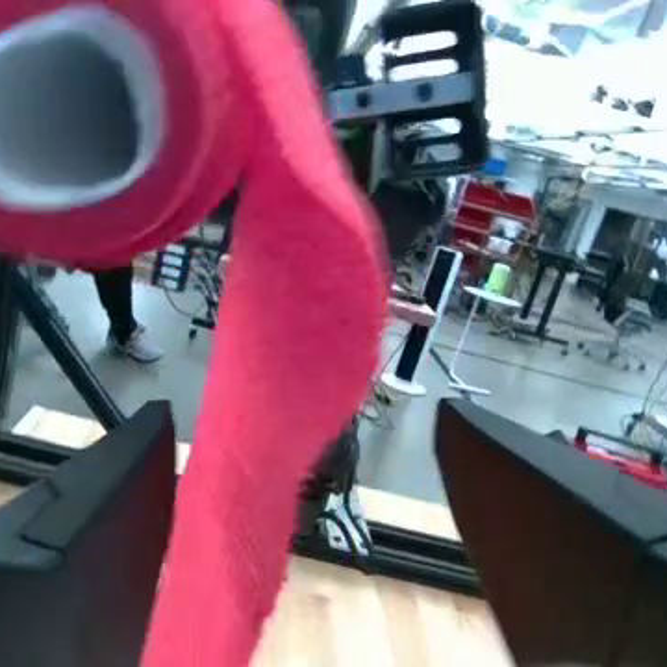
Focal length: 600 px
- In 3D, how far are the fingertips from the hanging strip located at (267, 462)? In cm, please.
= 1.1
